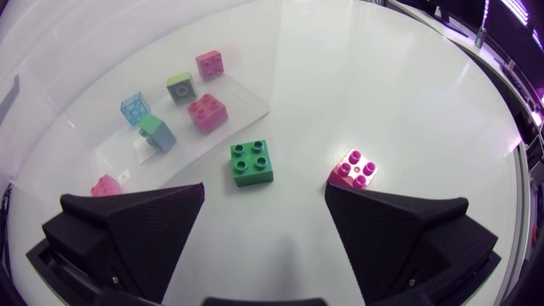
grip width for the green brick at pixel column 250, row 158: 1.2 inches
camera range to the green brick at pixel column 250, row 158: 6.2 inches
